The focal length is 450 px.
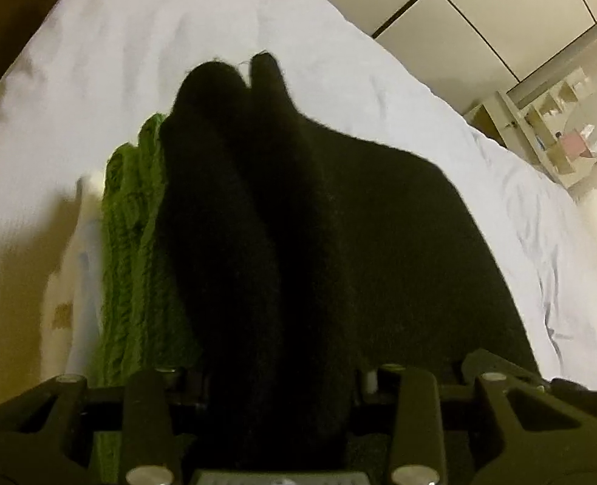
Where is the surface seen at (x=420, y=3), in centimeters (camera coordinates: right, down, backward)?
(64.0, -123.5, -203.2)

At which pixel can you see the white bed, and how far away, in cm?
(6, 192), 24.3 cm

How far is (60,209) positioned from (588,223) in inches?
85.76

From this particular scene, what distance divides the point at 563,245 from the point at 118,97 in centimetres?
139.6

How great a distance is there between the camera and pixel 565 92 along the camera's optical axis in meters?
2.245

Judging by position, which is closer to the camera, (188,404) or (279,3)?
(188,404)

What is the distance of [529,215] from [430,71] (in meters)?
1.399

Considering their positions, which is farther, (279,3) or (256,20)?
(279,3)

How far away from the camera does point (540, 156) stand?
2.063 metres

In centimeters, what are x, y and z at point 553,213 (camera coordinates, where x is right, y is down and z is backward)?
(93.8, -10.4, -145.9)

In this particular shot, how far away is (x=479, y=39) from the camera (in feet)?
7.207

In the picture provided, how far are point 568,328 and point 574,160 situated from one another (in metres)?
1.461

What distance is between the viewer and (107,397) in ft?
0.290

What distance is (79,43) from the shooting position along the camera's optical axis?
374 mm

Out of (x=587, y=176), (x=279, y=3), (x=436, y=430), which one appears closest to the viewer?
(x=436, y=430)

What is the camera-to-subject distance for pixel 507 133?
7.096 feet

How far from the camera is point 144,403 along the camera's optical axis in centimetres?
8.2

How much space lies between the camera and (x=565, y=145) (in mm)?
2135
